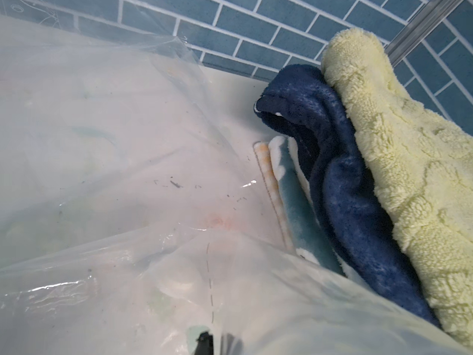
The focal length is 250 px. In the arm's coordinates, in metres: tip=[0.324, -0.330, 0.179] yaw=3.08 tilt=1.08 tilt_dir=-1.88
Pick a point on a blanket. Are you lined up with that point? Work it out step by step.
Blanket: at (450, 211)
Spot straight below the gripper: (141, 353)
Offset right in the picture ≈ 0.192 m
Offset up in the picture ≈ 0.087 m
Picture right, in the arm's axes = (cos(yaw), sin(yaw)) = (cos(3.08), sin(3.08)) = (-0.998, 0.062)
Picture up, in the arm's axes = (-sin(yaw), cos(yaw)) = (-0.062, -0.998)
Move = offset right × picture right + offset up × picture up = 0.192 × (-0.998, 0.062) + 0.087 × (-0.062, -0.998) = (-0.197, -0.075) m
New position = tip + move = (0.324, -0.330) + (-0.197, -0.075) = (0.127, -0.405) m
Length of the move = √((-0.197)² + (-0.075)²) = 0.211 m
Lined up (within 0.02 m)? 0.211 ≥ 0.02, so no
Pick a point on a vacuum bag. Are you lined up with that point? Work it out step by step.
Vacuum bag: at (62, 198)
Spot straight below the gripper: (141, 353)
Offset right in the picture ≈ -0.099 m
Offset up in the picture ≈ 0.125 m
Picture right, in the arm's axes = (cos(yaw), sin(yaw)) = (cos(3.08), sin(3.08)) = (-0.998, 0.062)
Picture up, in the arm's axes = (-sin(yaw), cos(yaw)) = (-0.062, -0.998)
Move = offset right × picture right + offset up × picture up = -0.099 × (-0.998, 0.062) + 0.125 × (-0.062, -0.998) = (0.091, -0.131) m
New position = tip + move = (0.324, -0.330) + (0.091, -0.131) = (0.415, -0.461) m
Length of the move = √(0.091² + (-0.131)²) = 0.160 m
Lined up (within 0.02 m)? 0.160 ≥ 0.02, so no
